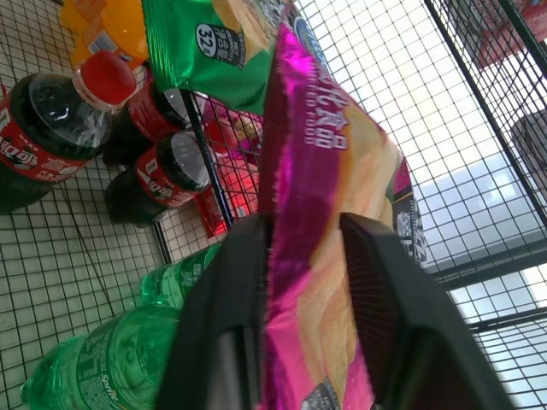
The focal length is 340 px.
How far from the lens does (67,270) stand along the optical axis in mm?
286

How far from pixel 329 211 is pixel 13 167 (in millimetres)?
218

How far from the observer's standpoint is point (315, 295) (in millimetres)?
104

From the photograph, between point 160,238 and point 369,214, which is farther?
point 160,238

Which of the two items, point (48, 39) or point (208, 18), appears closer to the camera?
point (208, 18)

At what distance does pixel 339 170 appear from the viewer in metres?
0.110

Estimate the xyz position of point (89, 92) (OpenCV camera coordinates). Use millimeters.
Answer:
(-108, -66, 199)

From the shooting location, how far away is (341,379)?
12.0cm

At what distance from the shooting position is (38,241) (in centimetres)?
27.5

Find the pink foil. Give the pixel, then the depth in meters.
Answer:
(314, 196), 0.103 meters

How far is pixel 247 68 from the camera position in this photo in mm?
152

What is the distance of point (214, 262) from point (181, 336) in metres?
0.017

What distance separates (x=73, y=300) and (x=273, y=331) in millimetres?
257

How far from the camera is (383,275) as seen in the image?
0.226 feet

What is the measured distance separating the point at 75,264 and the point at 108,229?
0.053 m

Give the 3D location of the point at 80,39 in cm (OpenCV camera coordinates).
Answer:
(-21.0, -18.1, 36.7)

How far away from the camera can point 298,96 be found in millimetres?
105
